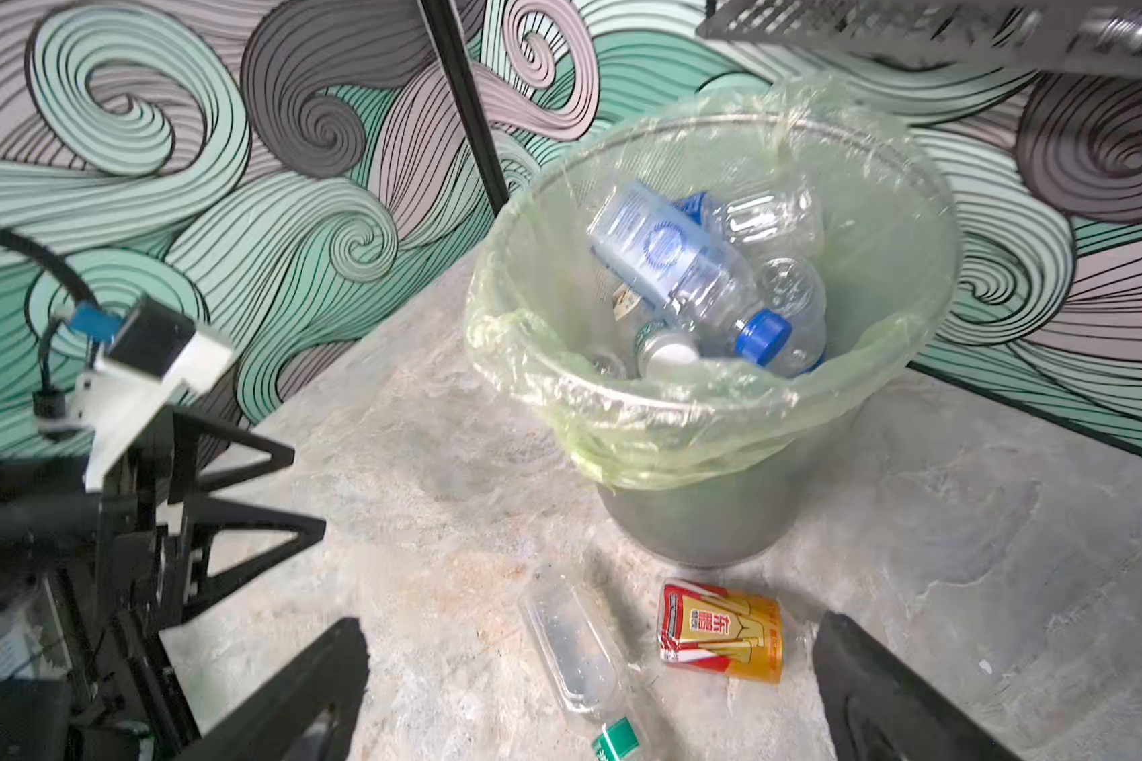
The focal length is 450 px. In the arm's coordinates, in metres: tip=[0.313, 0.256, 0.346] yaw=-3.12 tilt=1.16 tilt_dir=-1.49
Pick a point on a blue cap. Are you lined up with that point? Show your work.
Blue cap: pixel (765, 335)
Going straight down, the gripper lands at: (644, 743)
Gap right in the picture ≈ 0.096 m
Gap up in the picture ≈ 0.170 m
Picture right, in the arm's axes = (cos(yaw), sin(yaw)) = (cos(-3.12), sin(-3.12)) = (-1.000, -0.022)
Picture up, in the arm's axes = (-sin(yaw), cos(yaw)) = (0.022, -1.000)
Move = gap right × picture right + gap up × picture up = 0.096 × (-1.000, -0.022) + 0.170 × (0.022, -1.000) = (-0.092, -0.172) m
Target = tip + move = (0.313, 0.256) + (-0.092, -0.172) = (0.221, 0.084) m
Length of the move = √((-0.092)² + (-0.172)²) = 0.195 m
Lined up (within 0.02 m)? 0.195 ≥ 0.02, so no
